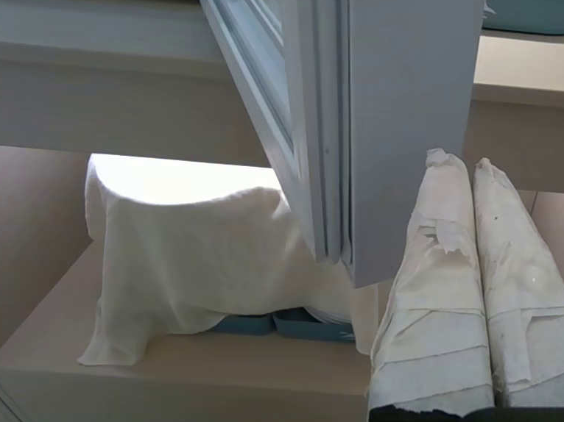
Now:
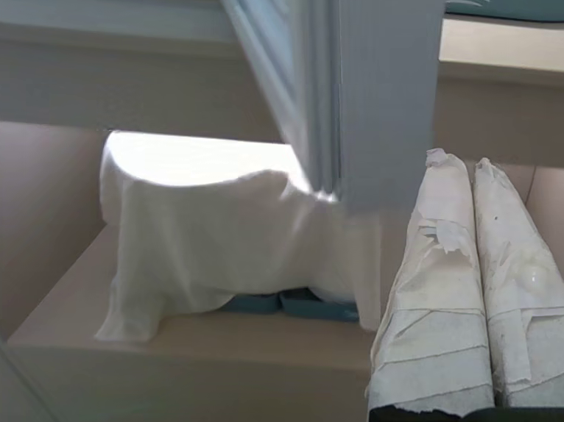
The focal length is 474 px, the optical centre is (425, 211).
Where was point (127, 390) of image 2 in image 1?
[113, 414]
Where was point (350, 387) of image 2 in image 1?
[347, 410]
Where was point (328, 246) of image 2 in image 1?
[324, 267]
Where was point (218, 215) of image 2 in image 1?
[207, 234]
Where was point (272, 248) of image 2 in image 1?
[265, 269]
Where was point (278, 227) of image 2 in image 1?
[271, 247]
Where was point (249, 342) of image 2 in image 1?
[241, 365]
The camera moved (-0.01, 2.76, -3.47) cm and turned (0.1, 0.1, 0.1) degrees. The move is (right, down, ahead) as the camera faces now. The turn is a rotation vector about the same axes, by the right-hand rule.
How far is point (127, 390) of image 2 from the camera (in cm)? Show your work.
Same point in image 1: (113, 414)
Lens distortion: small
Without the rotation = (113, 414) rotated by (-0.1, -0.1, -0.1) degrees = (112, 416)
Disparity in y = 416 - 390 = 26 px
Pixels from centre = 416 - 211 = 205 px
Depth = (focal length * move down - pixels from centre * move ahead) / disparity = (474 * 2.76 - 205 * (-3.47)) / 26 = (1308.24 - (-711.35)) / 26 = 2019.59 / 26 = 77.7 cm
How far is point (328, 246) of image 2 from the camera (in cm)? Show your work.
Same point in image 1: (324, 267)
Lens distortion: small
Without the rotation = (324, 267) rotated by (-0.1, -0.1, -0.1) degrees = (323, 268)
Disparity in y = 268 - 246 = 22 px
Pixels from centre = 268 - 211 = 57 px
Depth = (focal length * move down - pixels from centre * move ahead) / disparity = (474 * 2.76 - 57 * (-3.47)) / 22 = (1308.24 - (-197.79)) / 22 = 1506.03 / 22 = 68.5 cm
